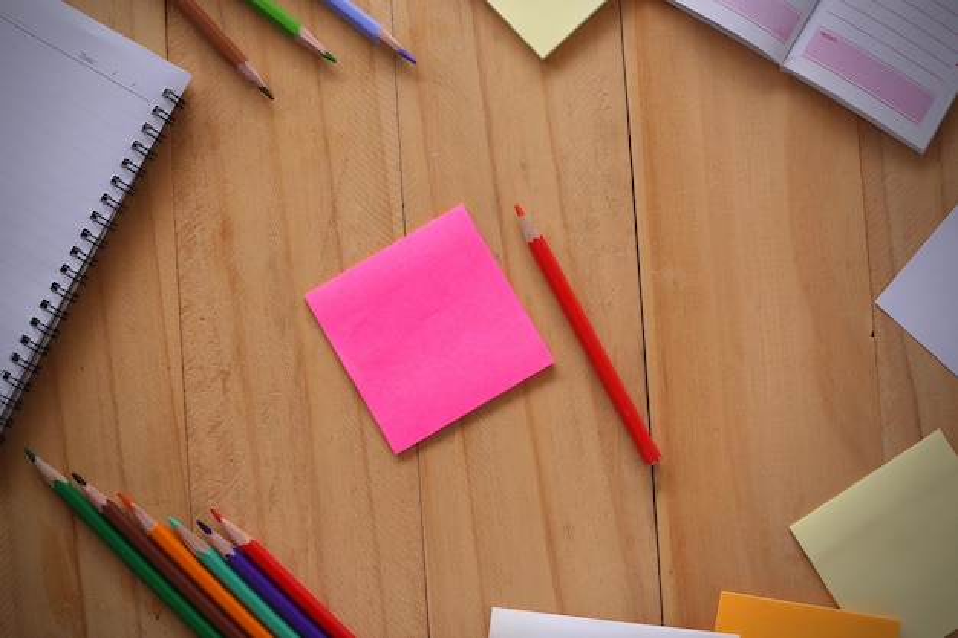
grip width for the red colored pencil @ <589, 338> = 0.007 meters
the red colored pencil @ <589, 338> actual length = 0.121 meters
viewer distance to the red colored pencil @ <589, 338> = 0.694 meters
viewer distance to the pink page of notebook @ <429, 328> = 0.702 meters
